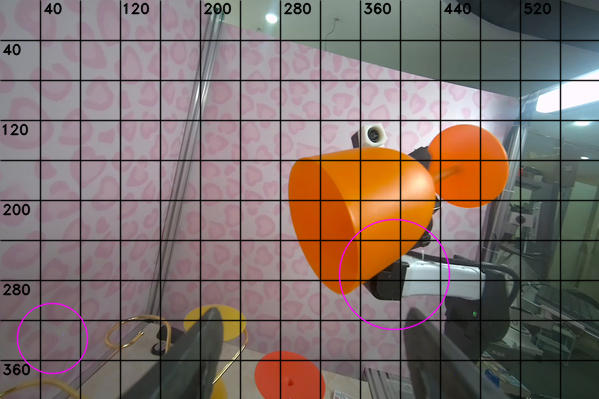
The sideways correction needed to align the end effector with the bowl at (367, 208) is 0.03 m right.
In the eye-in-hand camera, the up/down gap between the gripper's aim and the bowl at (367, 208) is 0.02 m up.
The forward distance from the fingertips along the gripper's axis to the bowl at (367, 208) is 0.05 m.
